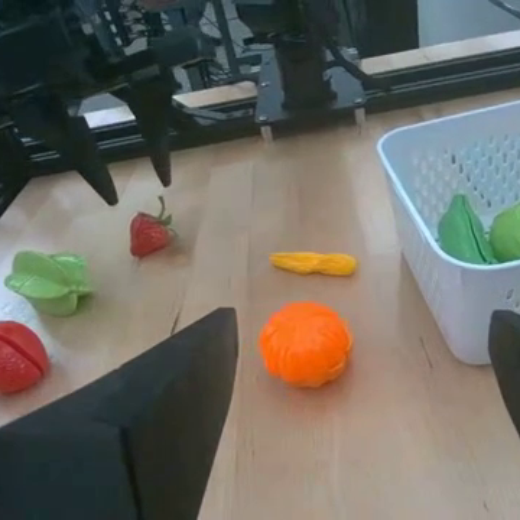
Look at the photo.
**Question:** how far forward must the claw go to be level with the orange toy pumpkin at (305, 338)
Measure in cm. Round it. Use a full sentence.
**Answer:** In the pointing direction, the distance still to close between the jaws and the orange toy pumpkin at (305, 338) is 13 centimetres.

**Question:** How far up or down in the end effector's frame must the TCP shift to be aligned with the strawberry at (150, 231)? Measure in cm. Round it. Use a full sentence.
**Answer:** The up/down offset of the strawberry at (150, 231) from the tool axis, in the gripper's own frame, is 6 centimetres down.

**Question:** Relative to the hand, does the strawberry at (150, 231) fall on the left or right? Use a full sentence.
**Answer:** Compared with the jaws, the strawberry at (150, 231) is off to the left.

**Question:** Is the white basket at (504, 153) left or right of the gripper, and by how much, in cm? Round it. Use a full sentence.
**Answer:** Laterally, the white basket at (504, 153) lies away from the gripper tips by 12 centimetres to the right.

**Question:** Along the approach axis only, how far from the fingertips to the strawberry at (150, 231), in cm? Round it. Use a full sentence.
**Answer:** For the fingertips to be even with the strawberry at (150, 231), the arm must advance 28 centimetres.

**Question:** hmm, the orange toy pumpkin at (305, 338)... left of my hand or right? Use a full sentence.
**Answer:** In the photo, the orange toy pumpkin at (305, 338) is found to the left of the gripper.

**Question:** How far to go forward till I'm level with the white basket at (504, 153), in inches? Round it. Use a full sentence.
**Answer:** The gripper's remaining advance to be level with the white basket at (504, 153) is 10 inches.

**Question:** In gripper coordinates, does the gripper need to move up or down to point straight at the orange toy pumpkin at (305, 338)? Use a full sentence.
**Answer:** For pointing at the orange toy pumpkin at (305, 338), the required vertical shift in the gripper frame is down.

